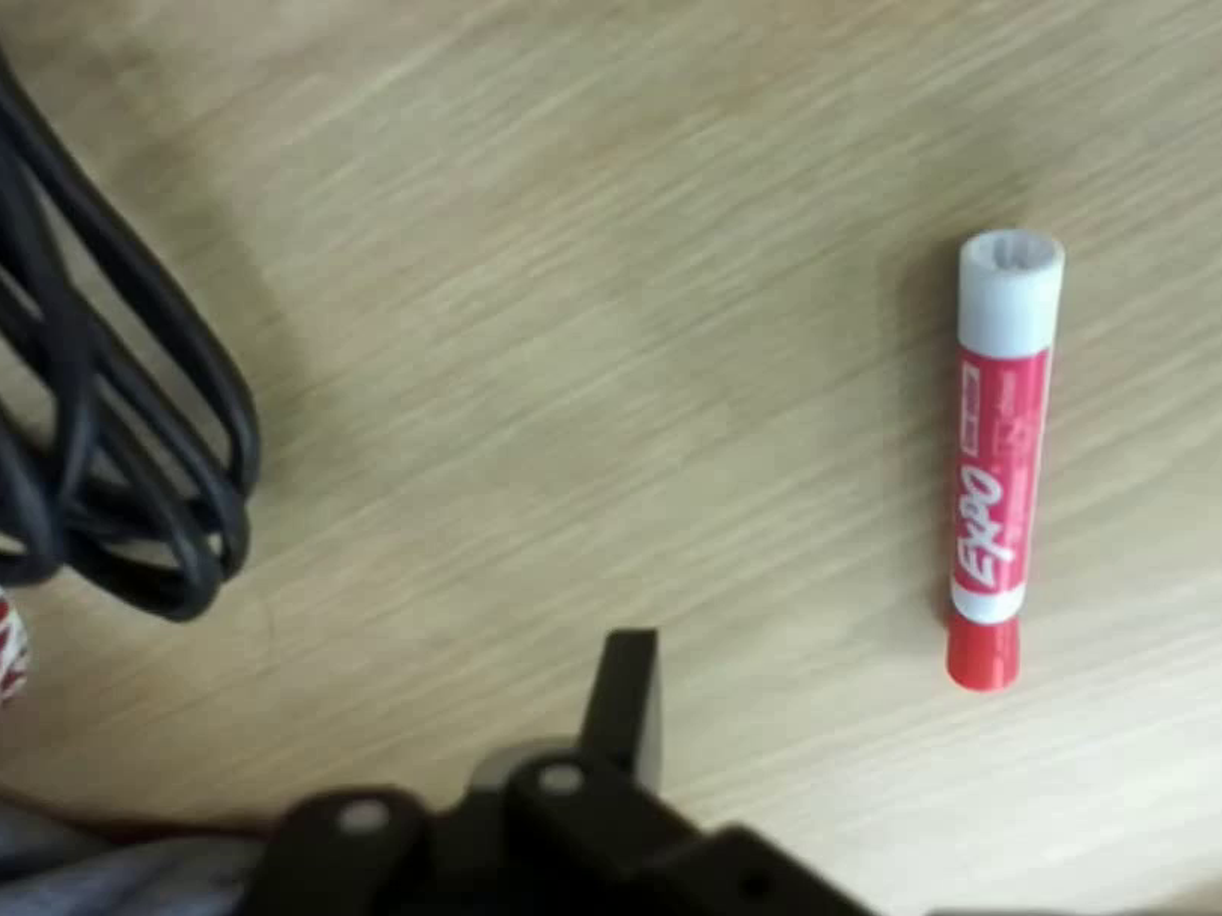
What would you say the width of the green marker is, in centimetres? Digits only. not in this picture
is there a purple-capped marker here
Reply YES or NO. NO
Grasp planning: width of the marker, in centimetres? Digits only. 1.7
